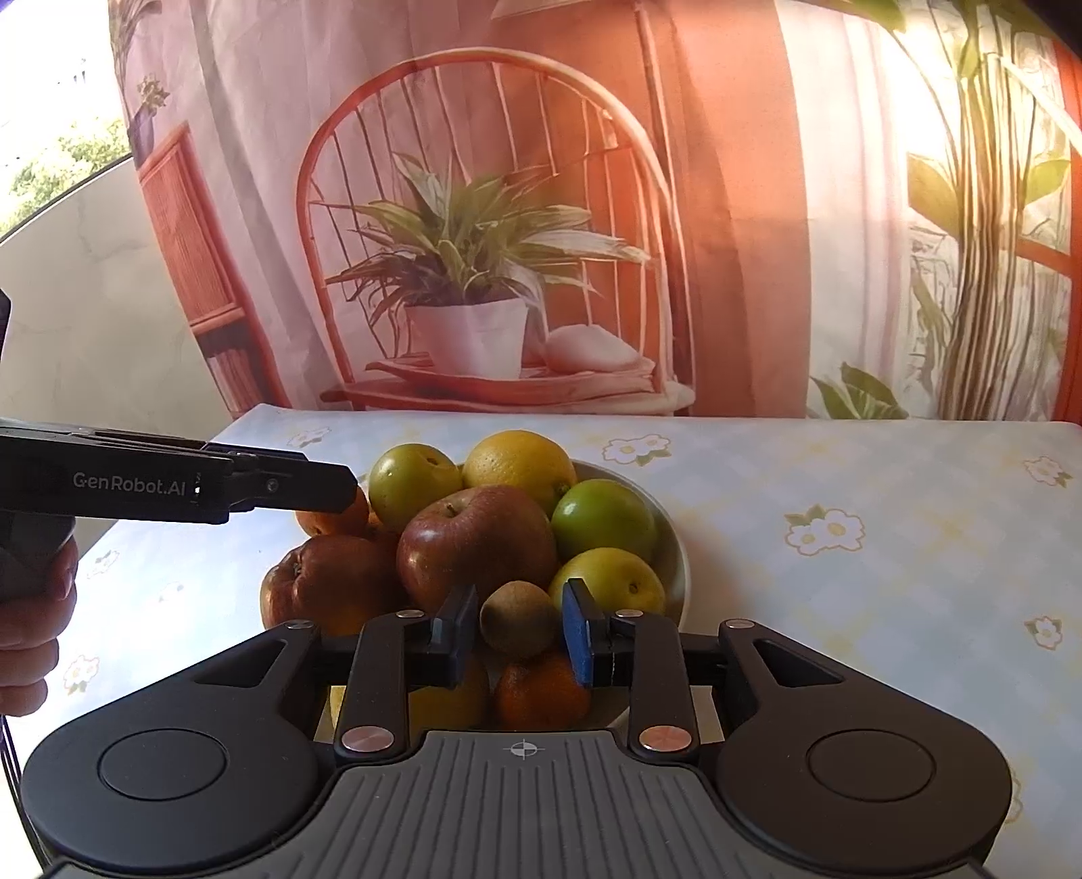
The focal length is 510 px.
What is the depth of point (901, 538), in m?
0.201
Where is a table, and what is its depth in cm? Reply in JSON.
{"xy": [812, 474], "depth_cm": 26.1}
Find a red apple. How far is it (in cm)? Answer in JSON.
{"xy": [474, 541], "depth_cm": 18.5}
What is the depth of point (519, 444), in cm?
24.6
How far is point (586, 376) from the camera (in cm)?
46.9
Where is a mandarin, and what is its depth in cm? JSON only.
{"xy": [542, 690], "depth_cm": 14.9}
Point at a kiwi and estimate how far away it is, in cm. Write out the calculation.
Location: (518, 612)
Edges: (485, 641), (552, 602)
Span in pixels = √((552 − 485)² + (641 − 602)²) = 78 px
Actual span ≈ 2.3 cm
Depth = focal length × actual span / span in pixels = 510 × 2.3 / 78 = 15.0 cm
